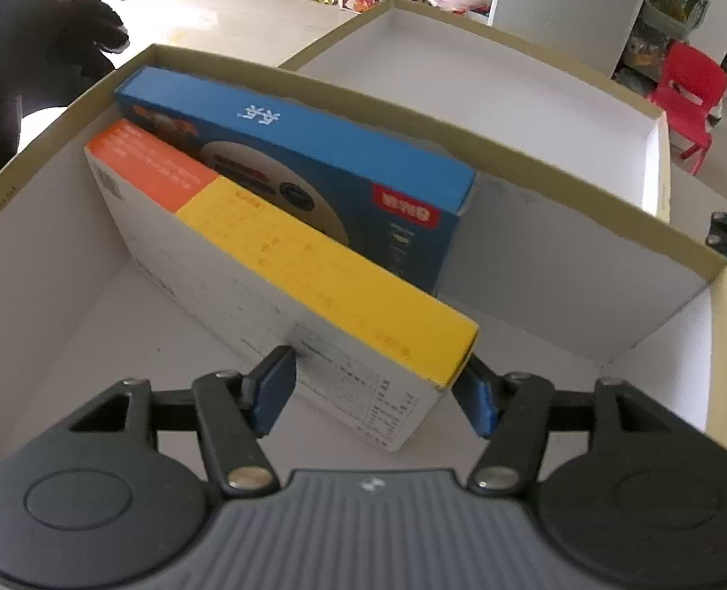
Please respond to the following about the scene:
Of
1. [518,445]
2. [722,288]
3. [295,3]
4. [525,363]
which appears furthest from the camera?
[295,3]

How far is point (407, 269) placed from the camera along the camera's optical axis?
17.8cm

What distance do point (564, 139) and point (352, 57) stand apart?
0.665ft

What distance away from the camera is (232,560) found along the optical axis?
0.04 m

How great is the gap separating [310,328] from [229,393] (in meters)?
0.04

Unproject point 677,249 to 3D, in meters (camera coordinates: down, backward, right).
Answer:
(-0.015, -0.135, 0.126)

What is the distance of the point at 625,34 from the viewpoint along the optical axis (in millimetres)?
1066

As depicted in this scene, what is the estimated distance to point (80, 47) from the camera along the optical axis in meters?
0.52

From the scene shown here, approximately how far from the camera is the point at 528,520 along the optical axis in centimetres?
4.9

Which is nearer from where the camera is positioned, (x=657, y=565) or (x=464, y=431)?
(x=657, y=565)

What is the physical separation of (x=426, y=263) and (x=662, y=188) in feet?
0.72

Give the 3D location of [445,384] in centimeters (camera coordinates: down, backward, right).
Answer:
(2.4, -11.1, 2.2)

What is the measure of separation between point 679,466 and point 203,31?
95.67 inches

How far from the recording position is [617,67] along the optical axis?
128.4 cm

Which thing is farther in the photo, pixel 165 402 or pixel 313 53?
pixel 313 53

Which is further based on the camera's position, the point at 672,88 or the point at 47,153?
the point at 672,88

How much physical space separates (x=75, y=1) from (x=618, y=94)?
812 millimetres

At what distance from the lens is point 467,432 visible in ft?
0.66

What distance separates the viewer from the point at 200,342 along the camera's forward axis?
0.22 metres

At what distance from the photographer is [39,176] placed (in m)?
0.15

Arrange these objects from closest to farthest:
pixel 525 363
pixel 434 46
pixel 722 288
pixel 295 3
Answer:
pixel 722 288
pixel 525 363
pixel 434 46
pixel 295 3

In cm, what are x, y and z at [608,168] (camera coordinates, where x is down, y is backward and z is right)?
(-10.1, -29.6, 20.2)

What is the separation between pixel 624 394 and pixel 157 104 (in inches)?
8.31
